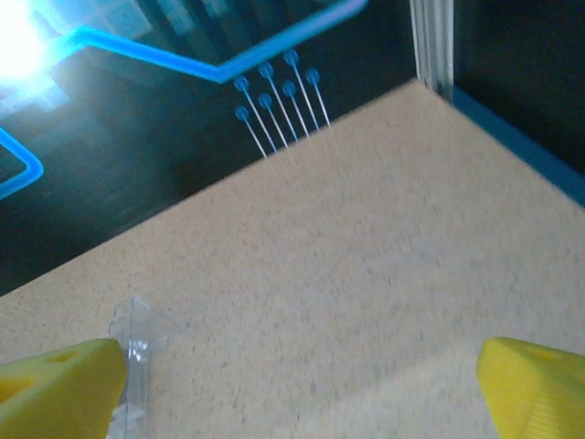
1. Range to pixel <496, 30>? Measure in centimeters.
40.3
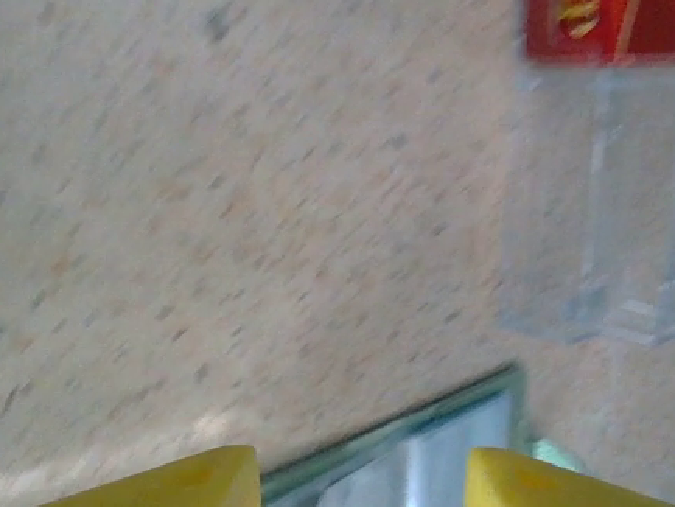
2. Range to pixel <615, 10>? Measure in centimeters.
20.9
